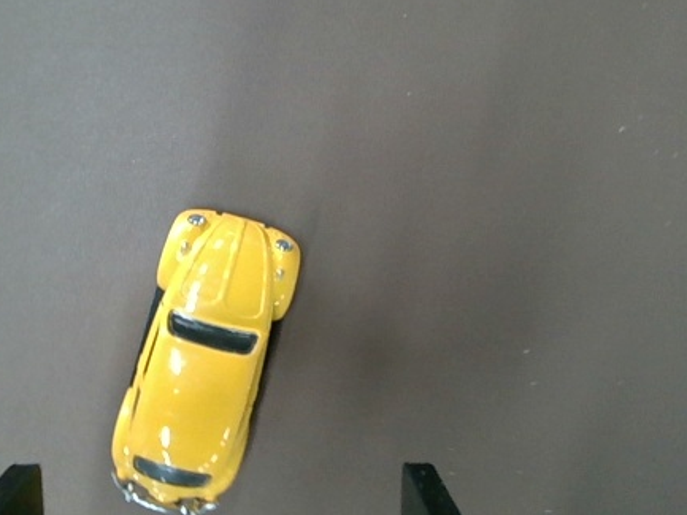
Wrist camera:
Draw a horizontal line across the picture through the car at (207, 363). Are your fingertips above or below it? below
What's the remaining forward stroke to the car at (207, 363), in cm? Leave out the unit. 3.5
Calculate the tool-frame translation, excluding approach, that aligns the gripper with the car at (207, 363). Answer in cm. left by 0.7, then up by 2.1
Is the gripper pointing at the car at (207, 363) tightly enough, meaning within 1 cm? no
